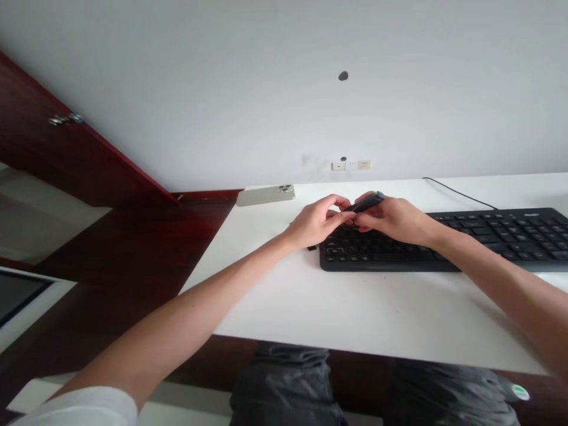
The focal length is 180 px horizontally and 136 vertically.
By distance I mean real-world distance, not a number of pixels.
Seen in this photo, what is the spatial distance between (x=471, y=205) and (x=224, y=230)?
0.543 meters

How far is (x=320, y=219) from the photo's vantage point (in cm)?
28.9

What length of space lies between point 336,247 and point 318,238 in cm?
6.8

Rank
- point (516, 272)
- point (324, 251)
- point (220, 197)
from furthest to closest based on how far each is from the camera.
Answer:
1. point (220, 197)
2. point (324, 251)
3. point (516, 272)

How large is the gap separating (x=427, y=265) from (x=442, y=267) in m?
0.022

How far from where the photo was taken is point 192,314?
0.253m

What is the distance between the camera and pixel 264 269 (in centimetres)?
28.0

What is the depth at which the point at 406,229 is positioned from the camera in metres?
0.234

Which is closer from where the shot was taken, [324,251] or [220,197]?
[324,251]

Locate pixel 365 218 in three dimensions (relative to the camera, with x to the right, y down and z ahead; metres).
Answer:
(0.126, 0.011, 0.269)

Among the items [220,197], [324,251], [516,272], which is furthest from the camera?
[220,197]

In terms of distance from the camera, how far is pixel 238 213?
0.487m

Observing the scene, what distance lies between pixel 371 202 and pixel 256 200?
0.323m

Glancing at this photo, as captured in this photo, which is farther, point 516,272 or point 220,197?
point 220,197

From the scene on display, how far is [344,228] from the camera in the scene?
0.353m

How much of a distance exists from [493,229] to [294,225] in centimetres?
34.4

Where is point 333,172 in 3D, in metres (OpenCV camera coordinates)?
(0.376, -0.407, 1.349)

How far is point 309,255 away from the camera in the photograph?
0.341m

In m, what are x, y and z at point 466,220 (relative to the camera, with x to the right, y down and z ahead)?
(0.336, 0.019, 0.305)

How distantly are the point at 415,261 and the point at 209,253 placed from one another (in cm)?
39.0

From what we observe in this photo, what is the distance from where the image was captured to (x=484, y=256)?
0.186 m

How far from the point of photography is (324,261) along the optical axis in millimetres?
318
